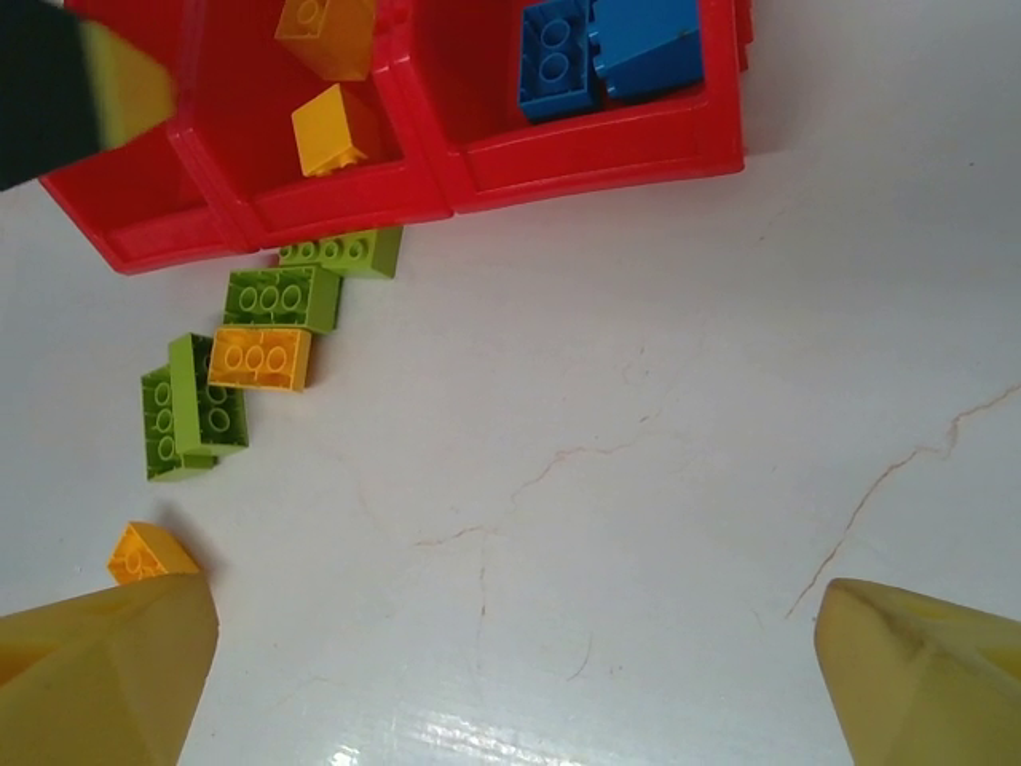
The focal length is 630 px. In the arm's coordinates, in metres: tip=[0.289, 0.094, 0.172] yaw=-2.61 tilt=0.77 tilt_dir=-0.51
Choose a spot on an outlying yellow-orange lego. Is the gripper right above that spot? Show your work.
Outlying yellow-orange lego: at (152, 554)
Where the gripper would land: (699, 541)
Gap right in the picture ≈ -0.284 m
Gap up in the picture ≈ -0.016 m
Picture right, in the arm's axes = (cos(yaw), sin(yaw)) = (cos(-2.61), sin(-2.61)) = (-0.862, -0.507)
Picture up, in the arm's axes = (-sin(yaw), cos(yaw)) = (0.507, -0.862)
Move = gap right × picture right + gap up × picture up = -0.284 × (-0.862, -0.507) + (-0.016) × (0.507, -0.862) = (0.237, 0.158) m
Target = tip + move = (0.289, 0.094) + (0.237, 0.158) = (0.526, 0.252) m
Length of the move = √(0.237² + 0.158²) = 0.285 m
Lined up (within 0.02 m)? 0.285 ≥ 0.02, so no
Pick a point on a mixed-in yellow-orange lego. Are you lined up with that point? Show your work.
Mixed-in yellow-orange lego: at (260, 358)
Where the gripper would land: (699, 541)
Gap right in the picture ≈ -0.217 m
Gap up in the picture ≈ 0.087 m
Picture right, in the arm's axes = (cos(yaw), sin(yaw)) = (cos(-2.61), sin(-2.61)) = (-0.862, -0.507)
Picture up, in the arm's axes = (-sin(yaw), cos(yaw)) = (0.507, -0.862)
Move = gap right × picture right + gap up × picture up = -0.217 × (-0.862, -0.507) + 0.087 × (0.507, -0.862) = (0.231, 0.035) m
Target = tip + move = (0.289, 0.094) + (0.231, 0.035) = (0.520, 0.129) m
Length of the move = √(0.231² + 0.035²) = 0.234 m
Lined up (within 0.02 m)? 0.234 ≥ 0.02, so no
